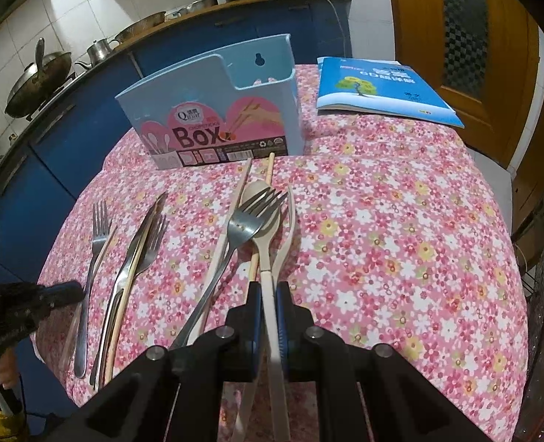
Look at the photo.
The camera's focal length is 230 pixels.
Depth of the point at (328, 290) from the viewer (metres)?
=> 0.128 meters
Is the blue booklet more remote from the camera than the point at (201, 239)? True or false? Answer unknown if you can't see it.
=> True
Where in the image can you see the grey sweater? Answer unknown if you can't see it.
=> unknown
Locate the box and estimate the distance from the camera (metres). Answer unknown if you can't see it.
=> (210, 115), 0.184 meters
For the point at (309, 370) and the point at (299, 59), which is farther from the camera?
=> The point at (299, 59)
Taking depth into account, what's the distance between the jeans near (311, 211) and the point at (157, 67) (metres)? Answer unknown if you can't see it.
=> unknown
